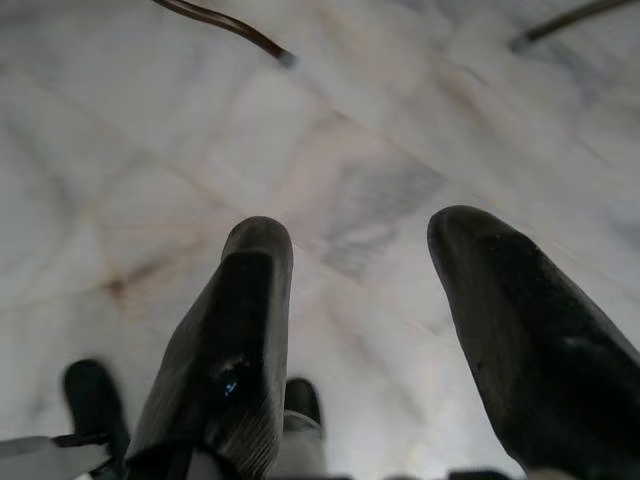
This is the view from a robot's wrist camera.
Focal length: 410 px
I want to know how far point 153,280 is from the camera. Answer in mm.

670

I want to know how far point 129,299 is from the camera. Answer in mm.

662

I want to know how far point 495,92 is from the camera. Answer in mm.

834

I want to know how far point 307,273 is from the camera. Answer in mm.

671

